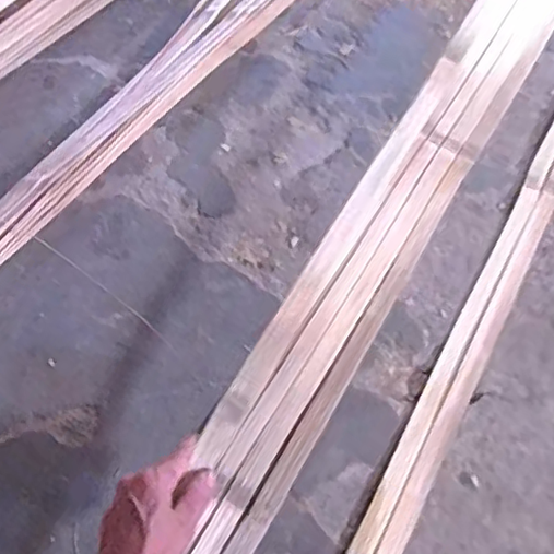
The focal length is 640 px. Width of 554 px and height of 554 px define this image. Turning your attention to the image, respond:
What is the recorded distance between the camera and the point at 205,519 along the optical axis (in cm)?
58.7

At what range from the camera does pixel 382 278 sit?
75.7 cm

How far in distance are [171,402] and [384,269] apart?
0.944 feet

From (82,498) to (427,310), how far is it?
41.9cm

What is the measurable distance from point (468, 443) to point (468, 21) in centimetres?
51.4

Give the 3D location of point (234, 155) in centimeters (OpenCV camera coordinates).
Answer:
(-6.1, -15.7, 83.0)

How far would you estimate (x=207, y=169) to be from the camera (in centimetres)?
81.1

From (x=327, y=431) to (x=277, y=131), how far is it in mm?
403

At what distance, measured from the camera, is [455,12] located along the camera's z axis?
1.013 meters

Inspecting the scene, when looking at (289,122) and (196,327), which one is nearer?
(196,327)

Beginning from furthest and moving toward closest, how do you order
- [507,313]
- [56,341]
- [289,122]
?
[289,122], [507,313], [56,341]

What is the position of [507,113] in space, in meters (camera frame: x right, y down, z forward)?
(0.294, -0.219, 0.929)

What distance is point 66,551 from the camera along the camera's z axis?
1.815 feet

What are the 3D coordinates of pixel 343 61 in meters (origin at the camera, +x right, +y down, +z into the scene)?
(0.085, -0.307, 0.944)

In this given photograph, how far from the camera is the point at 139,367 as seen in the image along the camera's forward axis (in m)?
0.663

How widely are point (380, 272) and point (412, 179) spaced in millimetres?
145

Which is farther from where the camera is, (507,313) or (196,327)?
(507,313)

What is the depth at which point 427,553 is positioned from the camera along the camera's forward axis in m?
0.621

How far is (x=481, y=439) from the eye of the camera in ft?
2.254

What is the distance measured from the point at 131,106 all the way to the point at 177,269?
22.4cm

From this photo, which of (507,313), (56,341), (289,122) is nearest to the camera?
(56,341)

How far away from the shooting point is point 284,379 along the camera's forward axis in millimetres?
669

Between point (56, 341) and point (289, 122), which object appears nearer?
point (56, 341)
